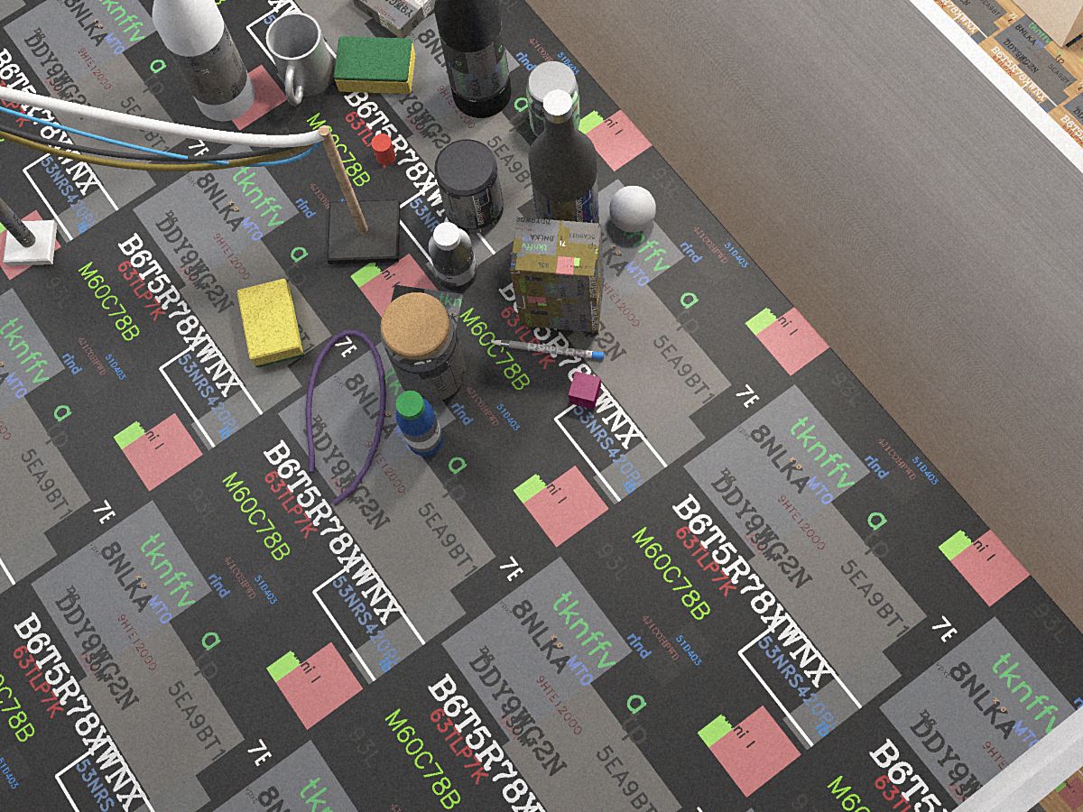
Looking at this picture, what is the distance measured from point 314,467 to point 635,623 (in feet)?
1.372

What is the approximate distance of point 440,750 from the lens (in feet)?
5.104

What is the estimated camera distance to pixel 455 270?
5.505 ft

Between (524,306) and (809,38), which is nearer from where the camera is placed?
(524,306)

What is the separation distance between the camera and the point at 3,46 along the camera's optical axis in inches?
74.38

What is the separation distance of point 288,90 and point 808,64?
69.0 cm

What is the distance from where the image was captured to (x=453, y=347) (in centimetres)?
159.1

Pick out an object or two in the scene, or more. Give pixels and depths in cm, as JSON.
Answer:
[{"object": "jar", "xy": [422, 346], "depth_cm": 154.9}, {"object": "bottle", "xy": [418, 423], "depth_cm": 157.3}]

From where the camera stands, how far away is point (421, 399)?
155.5 cm

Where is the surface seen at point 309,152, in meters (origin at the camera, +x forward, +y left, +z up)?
(1.568, 0.257, 0.281)

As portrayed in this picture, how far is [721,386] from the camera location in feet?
5.494

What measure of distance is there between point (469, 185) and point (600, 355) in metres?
0.253

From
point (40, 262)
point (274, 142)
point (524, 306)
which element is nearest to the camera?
point (274, 142)

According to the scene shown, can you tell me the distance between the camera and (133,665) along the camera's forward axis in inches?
63.24

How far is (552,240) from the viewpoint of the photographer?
1569 mm

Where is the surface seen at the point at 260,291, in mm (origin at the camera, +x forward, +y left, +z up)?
(1714, 340, 138)

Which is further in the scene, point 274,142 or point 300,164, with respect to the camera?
point 300,164

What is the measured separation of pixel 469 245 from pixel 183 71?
1.382ft
